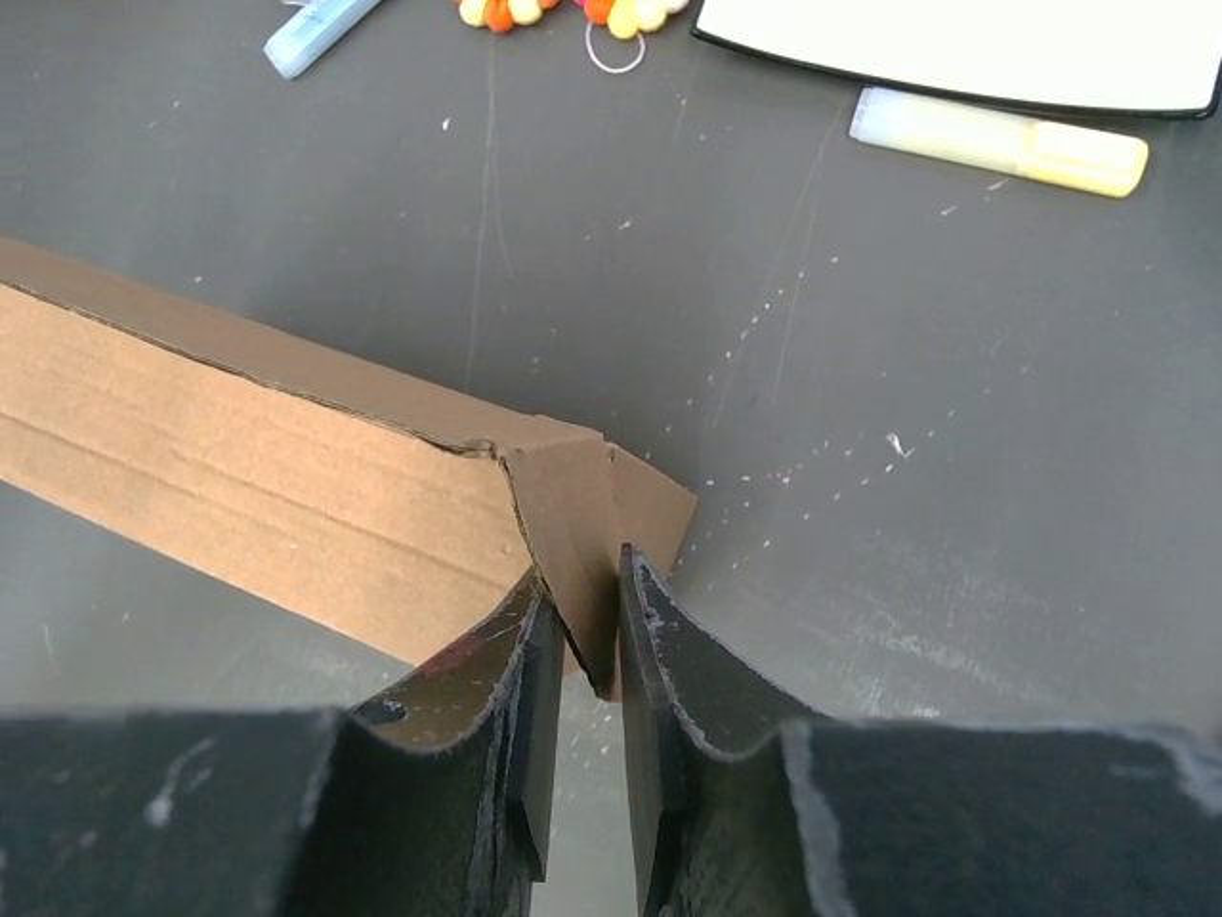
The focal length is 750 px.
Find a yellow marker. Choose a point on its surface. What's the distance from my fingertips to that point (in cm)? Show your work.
Where the fingertips would meet: at (592, 566), depth ≈ 14.9 cm
Yellow marker: at (1012, 144), depth ≈ 31.1 cm
Ahead = object depth - fingertip depth = 31.1 - 14.9 = 16.2 cm
Right of the fingertips ≈ 17.3 cm
Down from the fingertips ≈ -15.5 cm
Distance = √(ahead² + right² + down²) = √(16.2² + 17.3² + (-15.5)²) = 28.3 cm
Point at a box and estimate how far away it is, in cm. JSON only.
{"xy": [379, 501], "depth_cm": 16.4}
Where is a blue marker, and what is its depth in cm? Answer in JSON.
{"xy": [291, 39], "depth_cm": 39.2}
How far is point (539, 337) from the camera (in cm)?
36.0
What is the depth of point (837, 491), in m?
0.32
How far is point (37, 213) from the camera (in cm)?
43.1
